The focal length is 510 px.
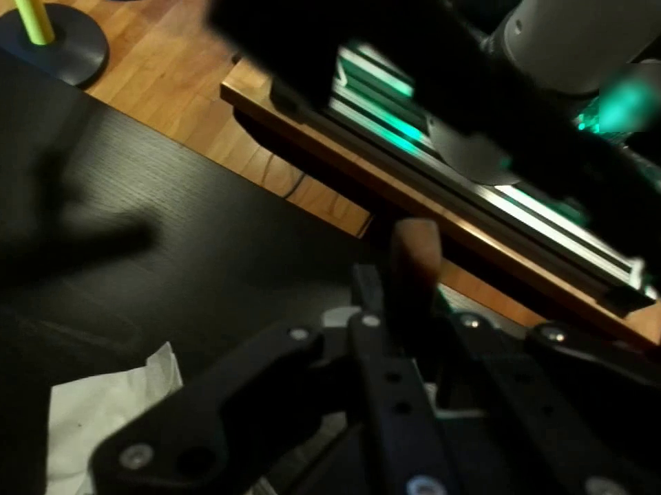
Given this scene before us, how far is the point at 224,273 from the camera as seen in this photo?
57.4 cm

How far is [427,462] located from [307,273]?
52.5cm

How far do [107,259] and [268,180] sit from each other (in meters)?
1.020

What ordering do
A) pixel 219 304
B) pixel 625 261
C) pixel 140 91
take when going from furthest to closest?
pixel 140 91 → pixel 625 261 → pixel 219 304

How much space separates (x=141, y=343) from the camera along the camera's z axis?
52.2cm

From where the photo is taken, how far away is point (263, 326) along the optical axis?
56.1cm

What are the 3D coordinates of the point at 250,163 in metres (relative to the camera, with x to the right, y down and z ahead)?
(-0.250, -0.262, 1.555)

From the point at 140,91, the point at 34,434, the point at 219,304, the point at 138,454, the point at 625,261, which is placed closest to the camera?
the point at 138,454

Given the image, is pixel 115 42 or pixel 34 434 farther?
pixel 115 42

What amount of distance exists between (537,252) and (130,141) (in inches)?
20.04

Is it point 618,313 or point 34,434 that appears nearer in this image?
point 34,434

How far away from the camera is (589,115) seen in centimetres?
58.3

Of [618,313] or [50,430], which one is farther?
[618,313]

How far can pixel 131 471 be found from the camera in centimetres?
7.9

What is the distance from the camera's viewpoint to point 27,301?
1.673ft

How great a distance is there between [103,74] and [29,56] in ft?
0.789

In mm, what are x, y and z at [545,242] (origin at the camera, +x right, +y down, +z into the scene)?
(245, -6, 598)

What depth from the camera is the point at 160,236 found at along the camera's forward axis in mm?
573

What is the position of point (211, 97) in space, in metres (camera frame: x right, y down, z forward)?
(-0.388, -0.488, 1.626)

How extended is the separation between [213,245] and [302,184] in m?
0.995

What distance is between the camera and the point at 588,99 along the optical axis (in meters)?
0.472

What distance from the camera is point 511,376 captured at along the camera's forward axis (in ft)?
0.333

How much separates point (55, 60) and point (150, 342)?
121.7 cm
